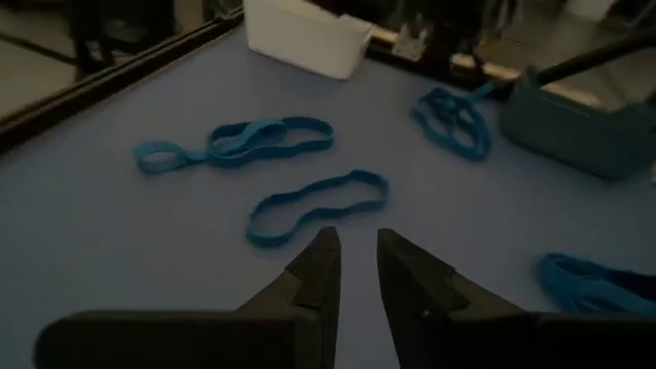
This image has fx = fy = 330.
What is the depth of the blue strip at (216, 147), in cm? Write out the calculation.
True size ≈ 21.3 cm
Edges: (135, 160), (333, 130)
Size in the image = √((333 - 135)² + (160 - 130)²) = 200 px
Depth = focal length · true size / size in the image = 330 · 21.3 / 200 = 35.1 cm
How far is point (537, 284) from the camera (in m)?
0.31
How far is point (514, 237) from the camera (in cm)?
34.9
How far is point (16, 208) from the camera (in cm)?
25.7
